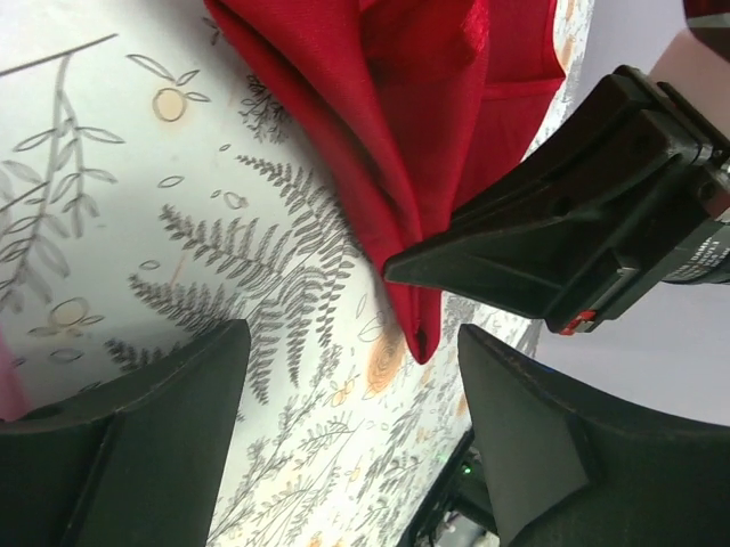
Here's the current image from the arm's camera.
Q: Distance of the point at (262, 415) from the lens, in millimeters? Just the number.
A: 179
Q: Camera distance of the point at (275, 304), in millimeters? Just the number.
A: 166
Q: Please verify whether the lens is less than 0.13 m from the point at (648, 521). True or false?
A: true
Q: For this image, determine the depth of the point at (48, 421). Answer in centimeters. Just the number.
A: 6.6
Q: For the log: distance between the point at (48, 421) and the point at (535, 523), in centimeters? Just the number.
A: 8.7
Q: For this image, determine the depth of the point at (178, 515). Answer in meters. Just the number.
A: 0.093
